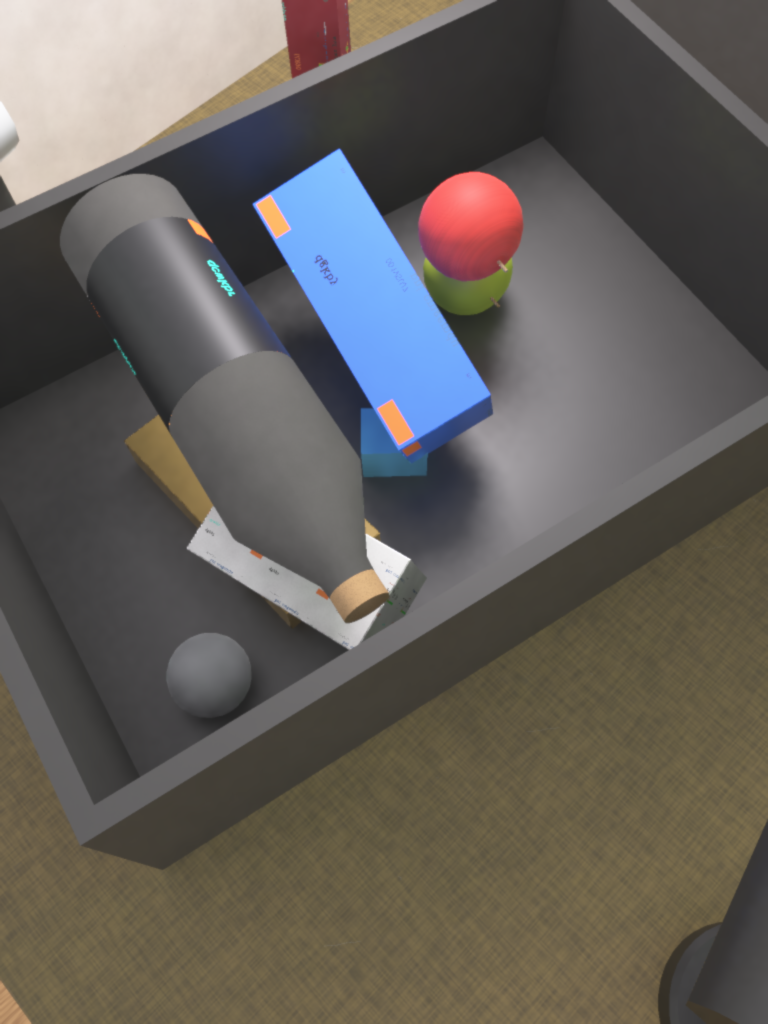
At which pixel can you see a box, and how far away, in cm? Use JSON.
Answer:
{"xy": [375, 307], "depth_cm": 64.4}

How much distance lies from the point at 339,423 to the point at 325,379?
0.04m

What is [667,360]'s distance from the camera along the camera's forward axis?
765 mm

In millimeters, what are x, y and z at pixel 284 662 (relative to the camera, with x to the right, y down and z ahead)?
(-71, 107, 667)

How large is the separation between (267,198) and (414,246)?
0.633ft

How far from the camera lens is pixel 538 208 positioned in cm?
83.5

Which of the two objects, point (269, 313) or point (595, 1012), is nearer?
point (595, 1012)

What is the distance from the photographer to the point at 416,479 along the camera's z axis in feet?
2.38

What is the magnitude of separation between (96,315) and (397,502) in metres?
0.28

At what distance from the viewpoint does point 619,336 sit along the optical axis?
2.547 ft

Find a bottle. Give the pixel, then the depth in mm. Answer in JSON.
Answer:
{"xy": [224, 386], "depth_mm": 532}

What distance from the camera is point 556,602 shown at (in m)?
0.63

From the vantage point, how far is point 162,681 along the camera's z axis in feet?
2.18

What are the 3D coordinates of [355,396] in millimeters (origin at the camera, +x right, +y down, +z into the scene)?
(-23, -93, 758)

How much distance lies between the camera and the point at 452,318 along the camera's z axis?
0.79m

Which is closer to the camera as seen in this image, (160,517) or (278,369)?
(278,369)

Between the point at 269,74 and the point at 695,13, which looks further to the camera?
the point at 695,13

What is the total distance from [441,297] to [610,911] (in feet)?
1.52

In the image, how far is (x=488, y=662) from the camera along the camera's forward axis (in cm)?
66.2
